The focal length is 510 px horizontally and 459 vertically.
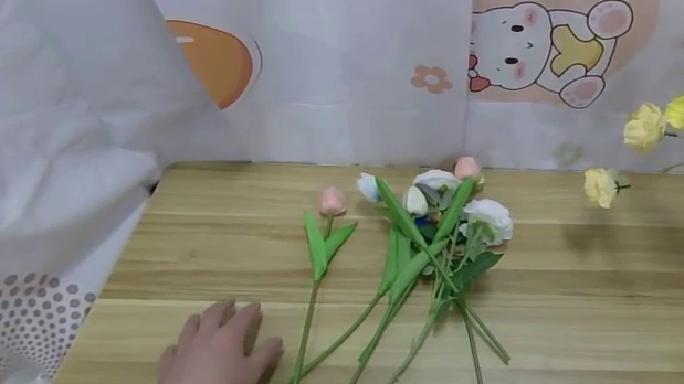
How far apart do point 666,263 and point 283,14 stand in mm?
582

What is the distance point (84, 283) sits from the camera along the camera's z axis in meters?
0.700

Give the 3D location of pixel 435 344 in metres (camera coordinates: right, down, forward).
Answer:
(0.106, 0.196, 0.582)

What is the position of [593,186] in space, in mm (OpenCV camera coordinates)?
(277, -7, 528)

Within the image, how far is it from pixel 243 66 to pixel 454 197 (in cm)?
30.3

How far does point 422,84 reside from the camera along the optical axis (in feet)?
2.039

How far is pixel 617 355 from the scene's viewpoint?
53.1 cm

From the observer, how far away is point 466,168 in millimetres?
679

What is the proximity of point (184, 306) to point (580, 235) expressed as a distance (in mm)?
506

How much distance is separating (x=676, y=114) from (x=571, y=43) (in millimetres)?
190

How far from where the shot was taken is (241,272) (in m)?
0.688

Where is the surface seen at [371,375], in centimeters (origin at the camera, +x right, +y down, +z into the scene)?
(3.3, 22.3, 56.7)

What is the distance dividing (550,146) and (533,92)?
0.109 meters

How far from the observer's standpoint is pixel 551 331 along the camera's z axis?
56.5cm

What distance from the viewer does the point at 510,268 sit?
2.086ft

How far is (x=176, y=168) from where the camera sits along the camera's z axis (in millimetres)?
844

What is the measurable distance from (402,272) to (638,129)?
0.321 metres

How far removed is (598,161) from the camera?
69.1 cm
